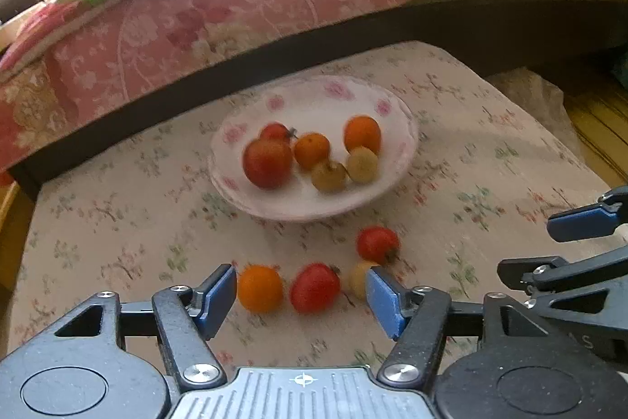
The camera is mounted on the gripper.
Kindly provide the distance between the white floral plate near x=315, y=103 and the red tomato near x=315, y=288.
20 cm.
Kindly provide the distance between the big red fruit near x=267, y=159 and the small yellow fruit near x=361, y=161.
7 cm.
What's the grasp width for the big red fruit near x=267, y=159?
4 cm.
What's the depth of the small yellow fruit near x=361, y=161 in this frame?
26 cm.
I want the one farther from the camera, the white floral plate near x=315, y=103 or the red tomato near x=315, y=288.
The white floral plate.
